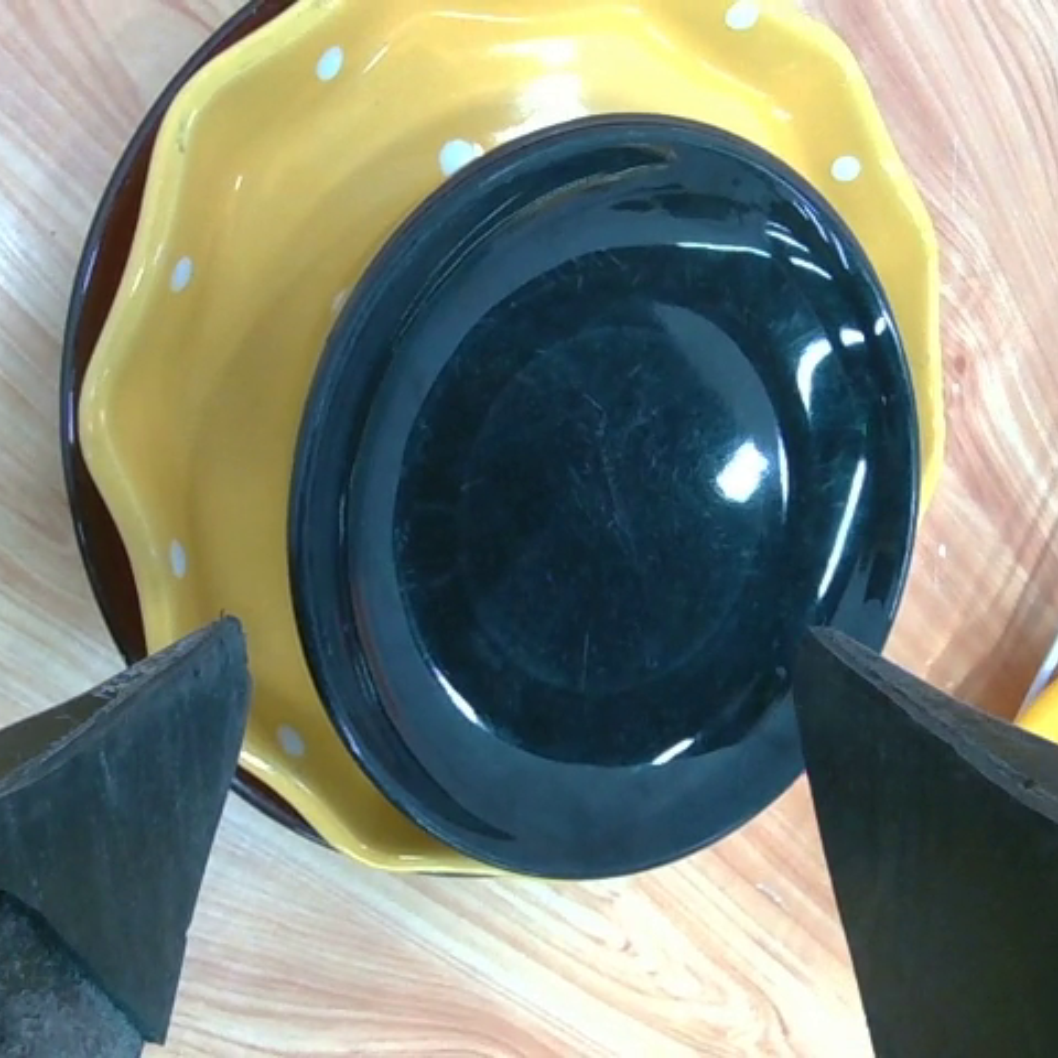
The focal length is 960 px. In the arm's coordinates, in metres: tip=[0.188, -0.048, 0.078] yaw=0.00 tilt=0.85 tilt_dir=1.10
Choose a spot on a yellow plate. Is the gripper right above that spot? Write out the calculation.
Yellow plate: pixel (327, 122)
Going straight down, the gripper lands at: (444, 608)
Offset right in the image ≈ -0.017 m
Offset up in the image ≈ 0.087 m
Image right, in the arm's axes = (cos(yaw), sin(yaw)) = (cos(0.00), sin(0.00)) = (1.000, 0.000)
Image up, in the arm's axes = (-sin(yaw), cos(yaw)) = (0.000, 1.000)
Move = offset right × image right + offset up × image up = -0.017 × (1.000, 0.000) + 0.087 × (0.000, 1.000) = (-0.017, 0.087) m
Target = tip + move = (0.188, -0.048) + (-0.017, 0.087) = (0.171, 0.039) m
Distance to move = √((-0.017)² + 0.087²) = 0.089 m
Lined up (within 0.02 m)? 0.089 ≥ 0.02, so no
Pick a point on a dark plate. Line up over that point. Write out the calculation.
Dark plate: pixel (605, 479)
Going straight down, the gripper lands at: (444, 608)
Offset right in the image ≈ 0.037 m
Offset up in the image ≈ 0.023 m
Image right, in the arm's axes = (cos(yaw), sin(yaw)) = (cos(0.00), sin(0.00)) = (1.000, 0.000)
Image up, in the arm's axes = (-sin(yaw), cos(yaw)) = (0.000, 1.000)
Move = offset right × image right + offset up × image up = 0.037 × (1.000, 0.000) + 0.023 × (0.000, 1.000) = (0.037, 0.023) m
Target = tip + move = (0.188, -0.048) + (0.037, 0.023) = (0.225, -0.025) m
Distance to move = √(0.037² + 0.023²) = 0.044 m
Lined up to begin with (within 0.02 m)? 0.044 ≥ 0.02, so no
